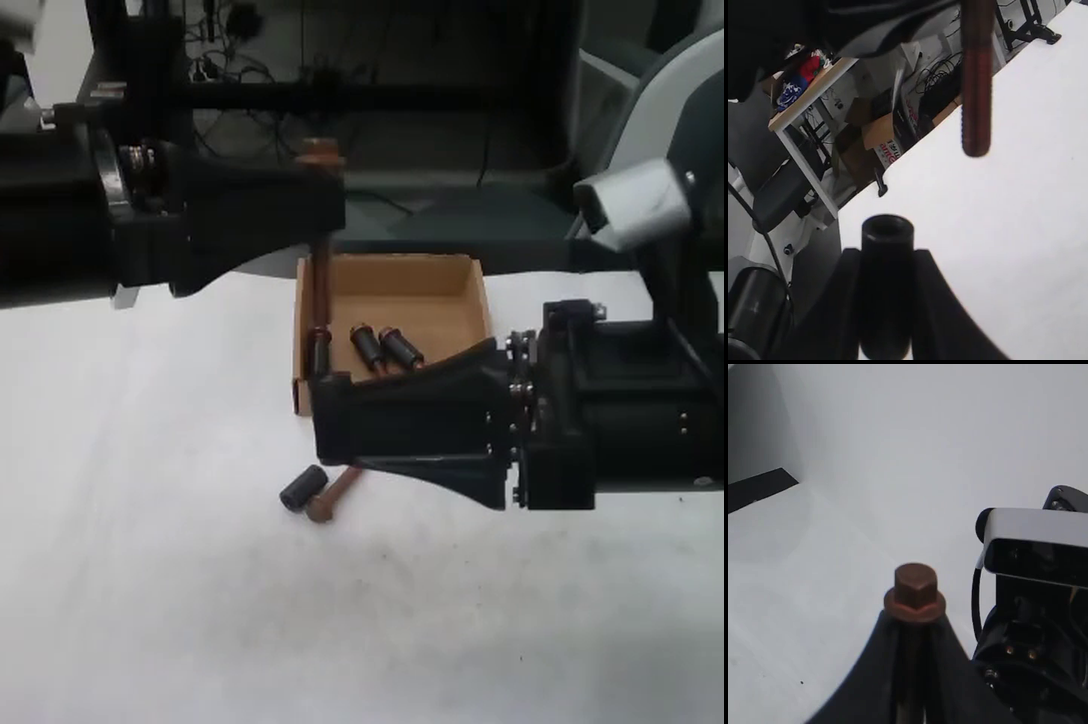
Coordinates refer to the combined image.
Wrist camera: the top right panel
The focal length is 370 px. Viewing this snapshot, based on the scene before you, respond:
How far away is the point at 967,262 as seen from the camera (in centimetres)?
40.4

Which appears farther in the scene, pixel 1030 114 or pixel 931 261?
pixel 1030 114

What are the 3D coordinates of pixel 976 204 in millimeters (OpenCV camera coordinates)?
(84, 30, 454)

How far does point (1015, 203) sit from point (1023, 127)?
13.2cm

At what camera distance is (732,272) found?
0.244m

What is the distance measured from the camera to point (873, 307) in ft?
0.330

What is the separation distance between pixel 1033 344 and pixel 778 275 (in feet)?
0.691

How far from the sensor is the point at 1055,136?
1.500ft

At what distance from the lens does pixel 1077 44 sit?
0.560m

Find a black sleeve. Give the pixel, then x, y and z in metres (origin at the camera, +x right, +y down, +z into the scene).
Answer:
[887,248], at (-0.005, 0.018, 0.097)

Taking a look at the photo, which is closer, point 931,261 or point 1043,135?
point 931,261

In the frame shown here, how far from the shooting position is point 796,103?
1004 millimetres

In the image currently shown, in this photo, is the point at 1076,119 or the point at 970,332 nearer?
the point at 970,332

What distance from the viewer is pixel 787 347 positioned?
0.244 ft

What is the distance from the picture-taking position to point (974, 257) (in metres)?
0.402

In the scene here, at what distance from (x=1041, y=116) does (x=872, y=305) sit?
45.5cm

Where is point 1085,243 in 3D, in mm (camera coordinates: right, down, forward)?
(159, 57, 344)

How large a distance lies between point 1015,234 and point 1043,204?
1.75 inches
